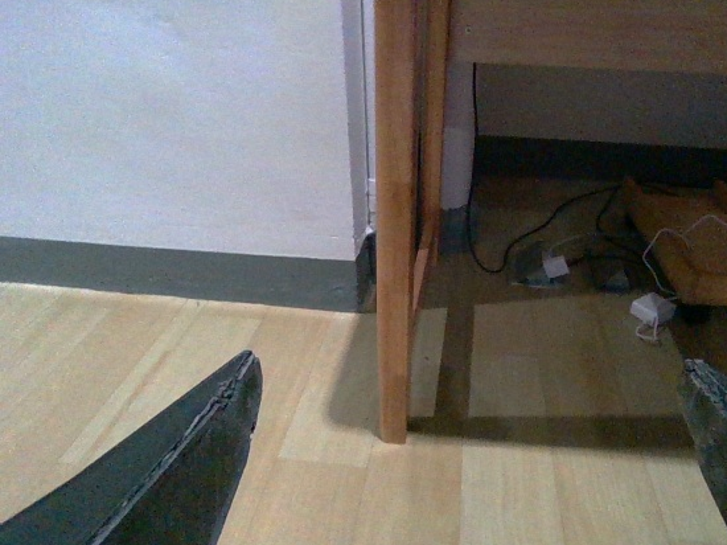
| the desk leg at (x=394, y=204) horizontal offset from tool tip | 3.6 centimeters left |
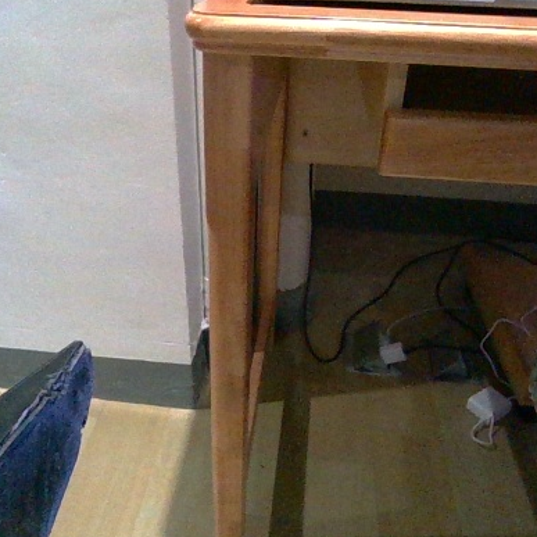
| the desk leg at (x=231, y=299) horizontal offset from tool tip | 3.7 centimeters left |
